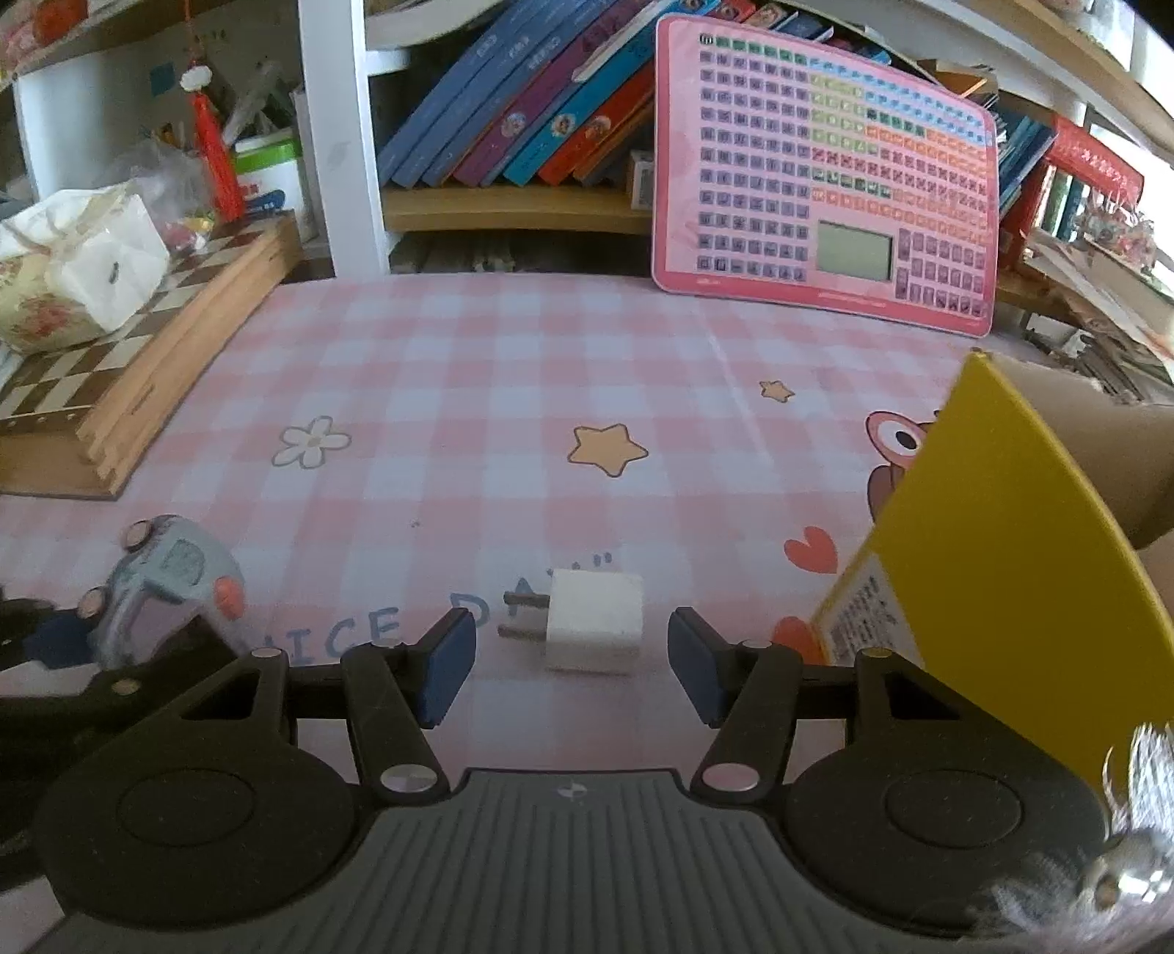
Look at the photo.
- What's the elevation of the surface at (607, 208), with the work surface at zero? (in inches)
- About 1.5 inches.
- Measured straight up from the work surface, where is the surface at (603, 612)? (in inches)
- About 1.0 inches.
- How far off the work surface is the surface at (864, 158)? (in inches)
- About 4.6 inches.
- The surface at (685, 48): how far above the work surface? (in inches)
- About 6.8 inches.
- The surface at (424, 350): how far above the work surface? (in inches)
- About 0.0 inches.
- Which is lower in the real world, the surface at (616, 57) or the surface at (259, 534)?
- The surface at (259, 534).
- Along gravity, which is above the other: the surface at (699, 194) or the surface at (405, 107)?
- The surface at (405, 107).
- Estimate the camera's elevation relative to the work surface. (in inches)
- About 6.6 inches.
